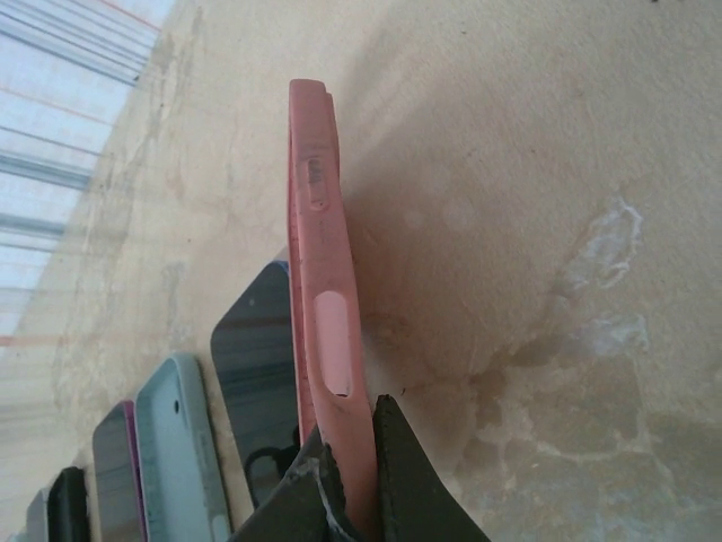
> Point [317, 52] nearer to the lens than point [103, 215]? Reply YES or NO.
YES
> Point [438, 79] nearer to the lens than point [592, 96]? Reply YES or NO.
NO
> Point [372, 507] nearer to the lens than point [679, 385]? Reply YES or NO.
YES
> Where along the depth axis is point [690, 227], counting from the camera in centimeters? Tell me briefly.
About 9.8 centimeters from the camera.
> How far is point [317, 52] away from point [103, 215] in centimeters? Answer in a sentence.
That's roughly 28.6 centimeters.
